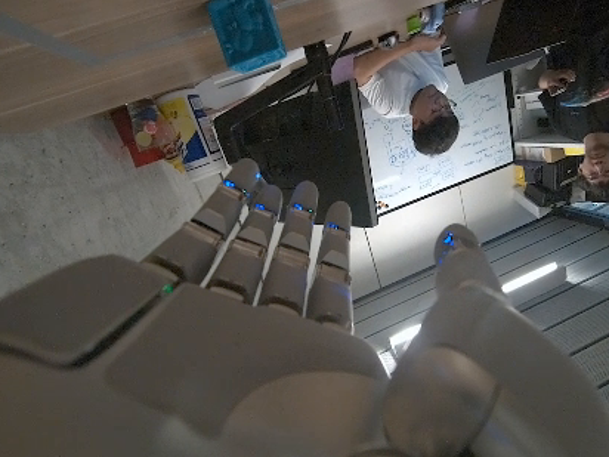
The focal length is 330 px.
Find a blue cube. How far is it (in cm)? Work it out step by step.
Pixel: (247, 25)
Edge pixels: (219, 40), (276, 19)
Span in the image = sqrt((276 - 219)**2 + (40 - 19)**2) = 61 px
Actual span ~ 5.7 cm
Depth = focal length * actual span / span in the image = 330 * 5.7 / 61 = 30.8 cm
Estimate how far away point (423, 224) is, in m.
2.72
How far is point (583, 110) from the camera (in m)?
1.76
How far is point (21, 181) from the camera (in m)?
0.51
